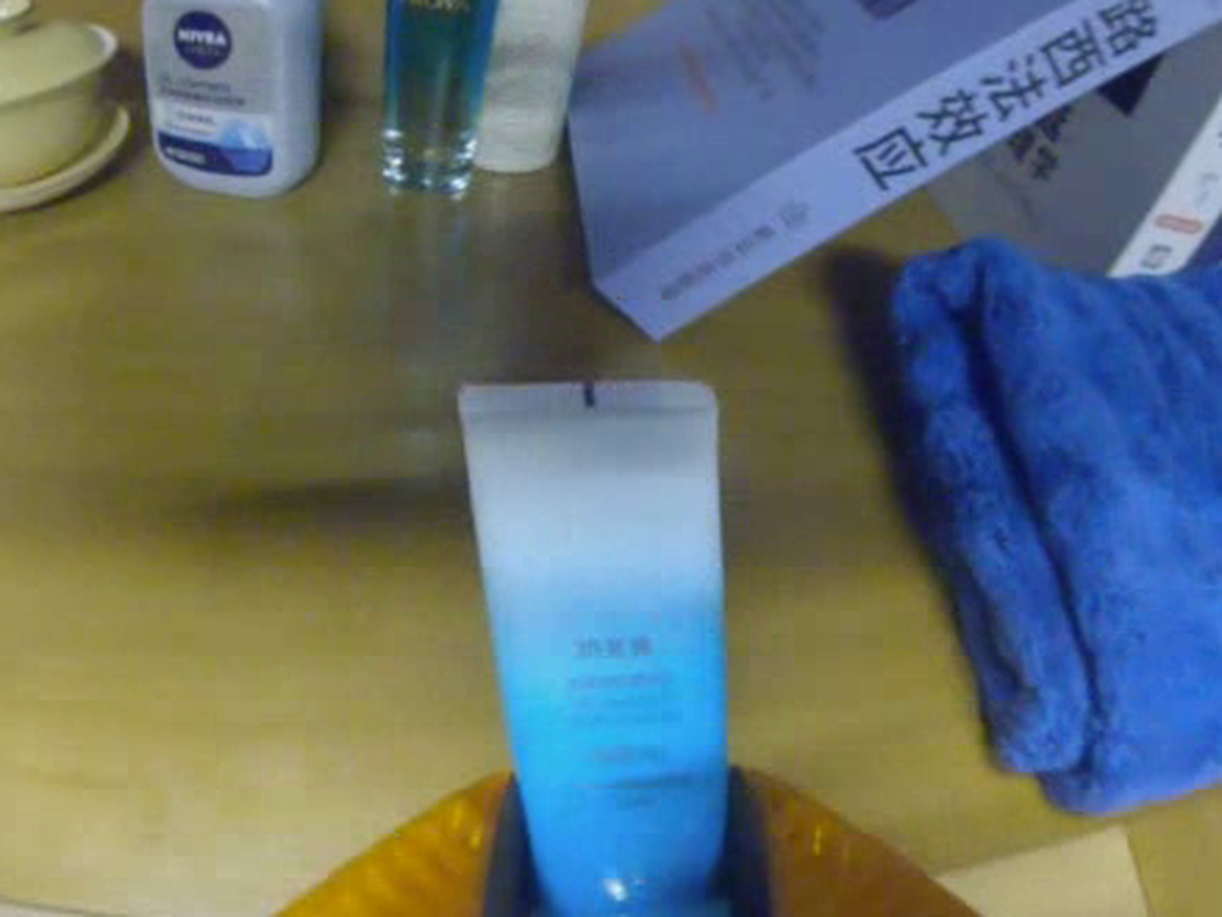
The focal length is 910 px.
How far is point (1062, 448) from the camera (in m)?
0.207
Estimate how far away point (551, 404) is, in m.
0.118
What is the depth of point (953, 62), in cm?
21.9
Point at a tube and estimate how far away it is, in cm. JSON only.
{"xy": [598, 634], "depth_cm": 12.0}
